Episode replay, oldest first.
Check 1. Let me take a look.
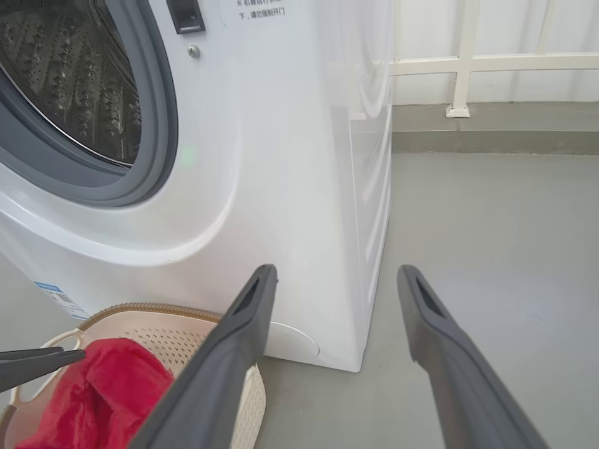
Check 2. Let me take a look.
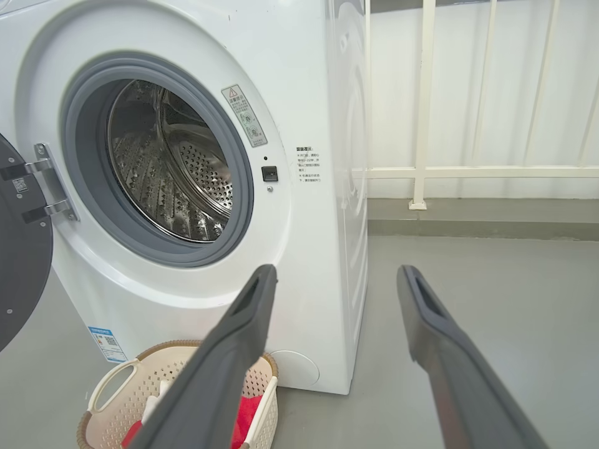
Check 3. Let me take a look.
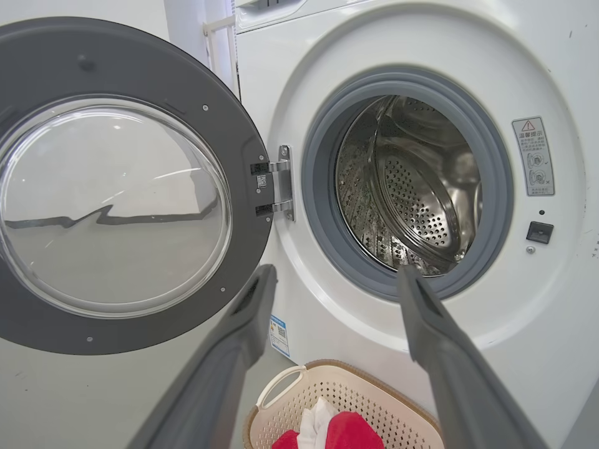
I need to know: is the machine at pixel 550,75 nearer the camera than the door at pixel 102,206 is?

Yes.

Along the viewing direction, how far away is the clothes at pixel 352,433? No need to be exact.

Around 46 cm.

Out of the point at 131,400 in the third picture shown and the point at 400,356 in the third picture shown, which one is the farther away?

The point at 131,400 in the third picture shown.

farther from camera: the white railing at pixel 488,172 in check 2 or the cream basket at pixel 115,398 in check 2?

The white railing.

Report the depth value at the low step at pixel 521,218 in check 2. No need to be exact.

Around 105 cm.

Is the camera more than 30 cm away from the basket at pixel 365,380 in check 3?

Yes.

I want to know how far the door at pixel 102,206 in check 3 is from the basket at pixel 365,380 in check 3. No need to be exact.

Around 49 cm.

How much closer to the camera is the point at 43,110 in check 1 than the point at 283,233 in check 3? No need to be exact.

19 cm.

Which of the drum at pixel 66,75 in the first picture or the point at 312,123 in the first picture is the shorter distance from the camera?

The point at 312,123 in the first picture.

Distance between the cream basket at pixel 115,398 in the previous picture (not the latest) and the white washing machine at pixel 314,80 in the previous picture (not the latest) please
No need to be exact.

Around 60 cm.

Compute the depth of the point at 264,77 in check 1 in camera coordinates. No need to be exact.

Around 19 cm.

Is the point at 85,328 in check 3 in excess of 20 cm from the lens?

Yes.

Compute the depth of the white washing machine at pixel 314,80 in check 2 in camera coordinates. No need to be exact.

Around 35 cm.

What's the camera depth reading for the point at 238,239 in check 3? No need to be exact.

Around 53 cm.

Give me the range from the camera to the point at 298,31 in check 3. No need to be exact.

Around 42 cm.

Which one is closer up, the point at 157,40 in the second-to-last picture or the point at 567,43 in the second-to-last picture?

The point at 157,40 in the second-to-last picture.

